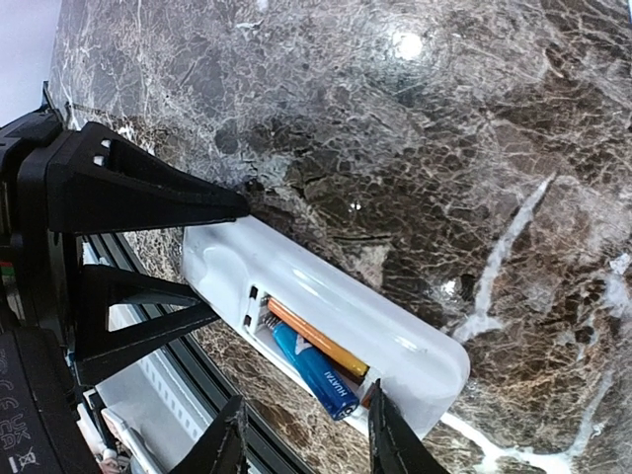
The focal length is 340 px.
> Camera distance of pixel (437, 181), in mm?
I'd estimate 92 mm.
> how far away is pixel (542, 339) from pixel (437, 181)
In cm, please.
Roughly 6 cm in a straight line.
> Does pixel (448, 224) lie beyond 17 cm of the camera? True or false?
false
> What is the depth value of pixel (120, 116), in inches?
8 in or so.
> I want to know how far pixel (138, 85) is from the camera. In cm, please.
19 cm, roughly.
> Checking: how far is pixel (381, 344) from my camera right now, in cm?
Estimated at 10 cm.
